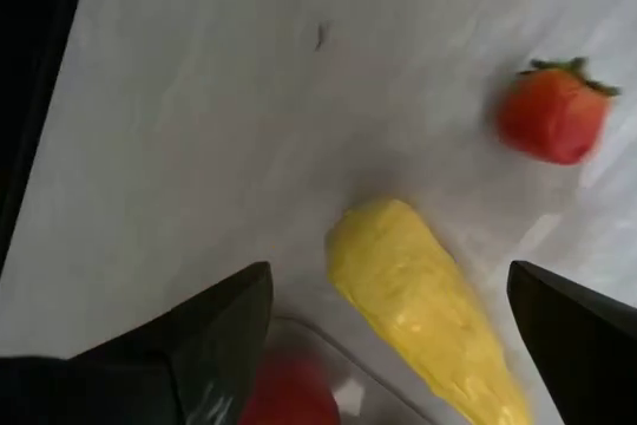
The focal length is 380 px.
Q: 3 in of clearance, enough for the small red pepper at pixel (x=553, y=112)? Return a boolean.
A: True
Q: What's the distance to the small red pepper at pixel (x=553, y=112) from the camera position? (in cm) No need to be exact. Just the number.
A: 11
